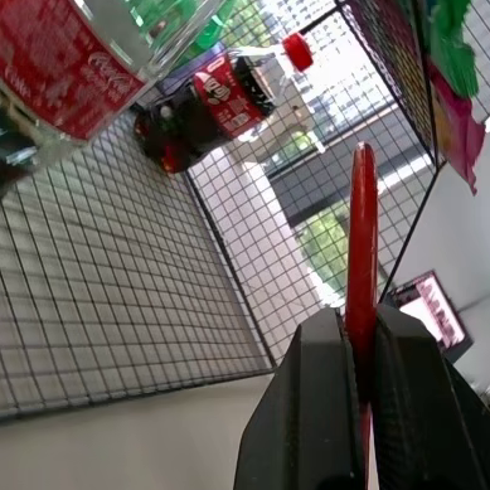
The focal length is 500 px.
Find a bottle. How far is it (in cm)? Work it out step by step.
Location: (236, 91)
Endpoints: (145, 151), (307, 43)
Apparent size = sqrt((307 - 145)^2 + (151 - 43)^2) = 195 px
True size ≈ 15.8 cm
Depth = focal length * true size / apparent size = 500 * 15.8 / 195 = 40.5 cm
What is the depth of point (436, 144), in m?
0.387
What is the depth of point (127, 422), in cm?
23.7
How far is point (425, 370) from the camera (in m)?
0.073
